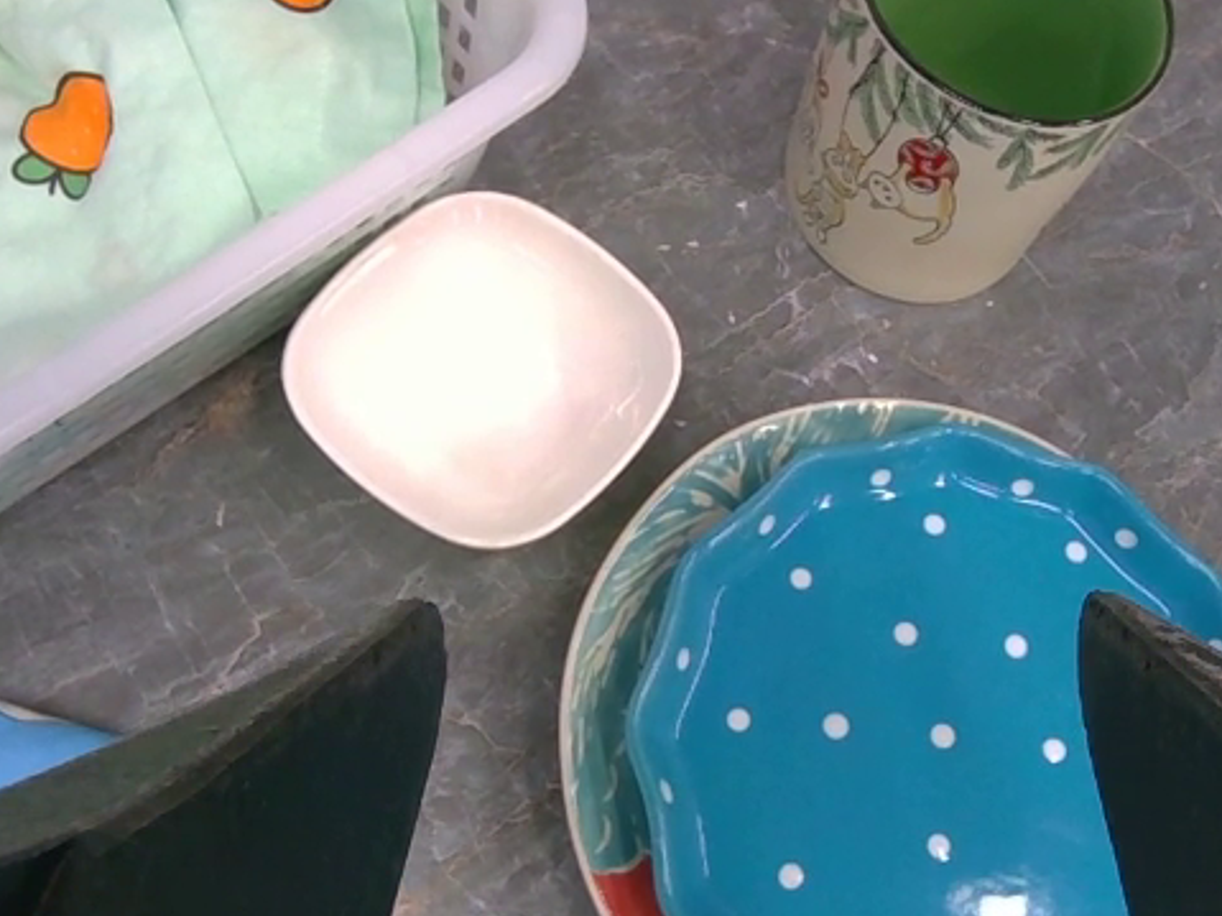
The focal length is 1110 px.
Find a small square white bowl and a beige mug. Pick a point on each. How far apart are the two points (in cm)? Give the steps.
Small square white bowl: at (485, 361), depth ≈ 35.2 cm
Beige mug: at (996, 36), depth ≈ 39.3 cm
Offset in the image plane ≈ 21.0 cm
Depth offset = 39.3 - 35.2 = 4.1 cm
Distance = √(offset in the image plane² + depth offset²) = √(21.0² + 4.1²) = 21.4 cm
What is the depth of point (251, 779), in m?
0.093
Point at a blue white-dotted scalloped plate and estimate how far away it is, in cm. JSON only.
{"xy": [861, 764], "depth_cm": 32.8}
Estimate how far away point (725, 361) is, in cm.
39.3
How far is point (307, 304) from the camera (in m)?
0.351
